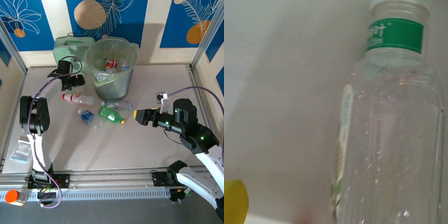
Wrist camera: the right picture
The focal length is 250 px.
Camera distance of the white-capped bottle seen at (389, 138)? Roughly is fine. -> I'd say 13 cm.
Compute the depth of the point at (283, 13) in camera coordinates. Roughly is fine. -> 18 cm, roughly.
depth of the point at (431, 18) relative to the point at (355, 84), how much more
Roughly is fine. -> Around 5 cm, I think.
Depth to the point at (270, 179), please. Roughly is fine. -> 17 cm.
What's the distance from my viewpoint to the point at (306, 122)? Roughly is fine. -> I'd estimate 17 cm.
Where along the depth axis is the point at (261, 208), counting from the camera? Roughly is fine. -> Close to 17 cm.
